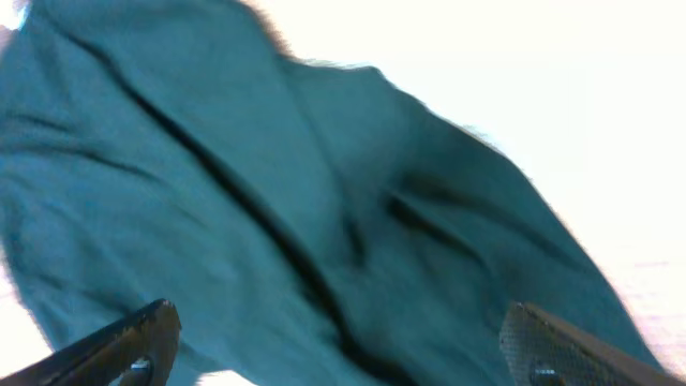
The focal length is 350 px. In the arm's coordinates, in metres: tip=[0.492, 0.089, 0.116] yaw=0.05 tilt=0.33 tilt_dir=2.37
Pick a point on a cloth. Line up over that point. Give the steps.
Cloth: at (234, 182)
Going straight down, the gripper lands at: (387, 213)
Gap right in the image ≈ -0.099 m
Gap up in the image ≈ 0.015 m
Image right, in the arm's axes = (cos(yaw), sin(yaw)) = (cos(0.05), sin(0.05)) = (0.999, 0.050)
Image up, in the arm's axes = (-sin(yaw), cos(yaw)) = (-0.050, 0.999)
Move = gap right · image right + gap up · image up = -0.099 · (0.999, 0.050) + 0.015 · (-0.050, 0.999) = (-0.100, 0.010) m
Goal = tip + move = (0.492, 0.089) + (-0.100, 0.010) = (0.392, 0.099) m
Distance to move = √((-0.100)² + 0.010²) = 0.100 m
Lined up before moving (within 0.02 m)? 0.100 ≥ 0.02, so no
